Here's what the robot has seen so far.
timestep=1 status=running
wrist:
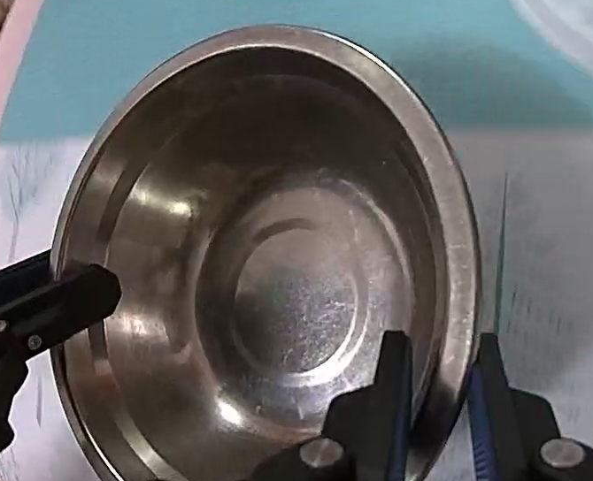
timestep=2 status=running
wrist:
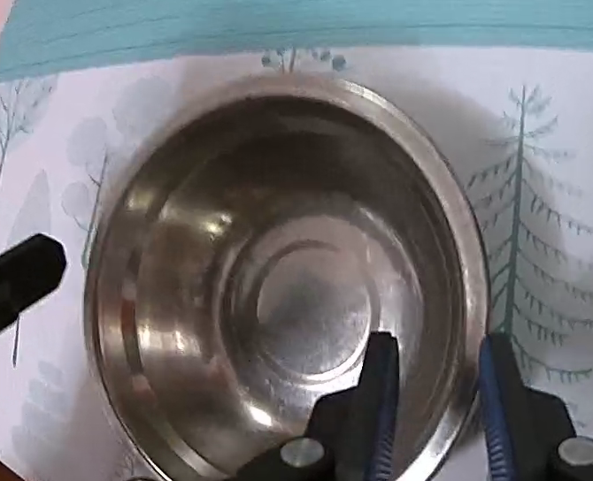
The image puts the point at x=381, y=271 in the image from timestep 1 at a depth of 16.4 cm.
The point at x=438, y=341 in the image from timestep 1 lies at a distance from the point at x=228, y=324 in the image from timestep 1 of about 9.8 cm.
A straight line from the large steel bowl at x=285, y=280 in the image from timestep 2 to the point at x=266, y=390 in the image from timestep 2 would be 4.4 cm long.
